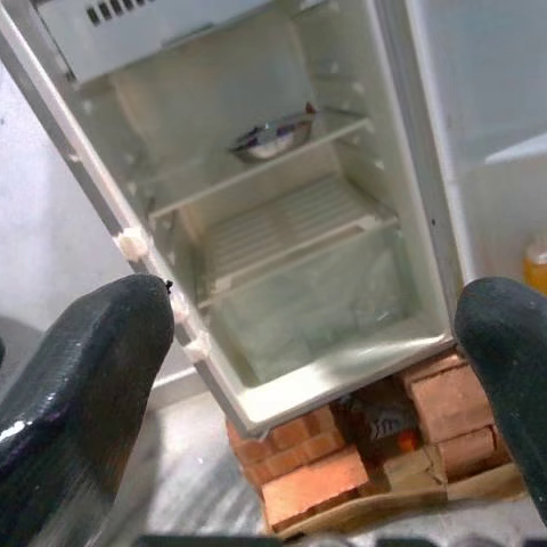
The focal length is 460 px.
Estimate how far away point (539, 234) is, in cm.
60.7
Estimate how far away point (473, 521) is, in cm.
82.4
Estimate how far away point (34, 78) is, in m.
0.520
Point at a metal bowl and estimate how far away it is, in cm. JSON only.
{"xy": [272, 139], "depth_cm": 69.5}
